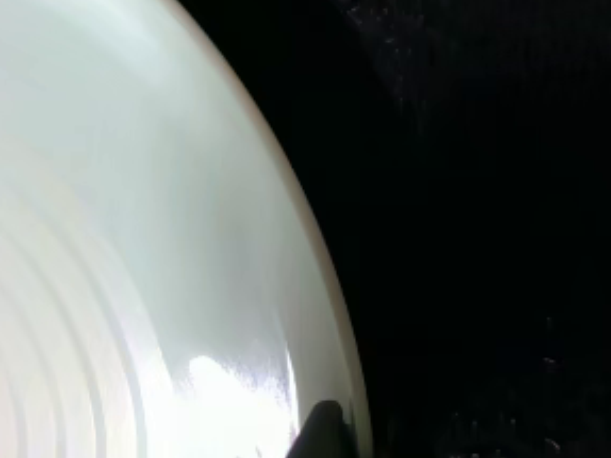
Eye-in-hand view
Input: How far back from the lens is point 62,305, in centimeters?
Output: Approximately 11.4 centimeters.
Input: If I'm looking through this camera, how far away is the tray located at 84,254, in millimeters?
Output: The tray located at 84,254 sits about 112 millimeters away.
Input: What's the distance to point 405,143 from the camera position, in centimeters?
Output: Its depth is about 9.6 centimeters.
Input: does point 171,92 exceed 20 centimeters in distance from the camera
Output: Nope.
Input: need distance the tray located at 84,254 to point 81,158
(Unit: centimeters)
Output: Just about 1.5 centimeters.
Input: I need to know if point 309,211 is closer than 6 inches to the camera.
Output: Yep.
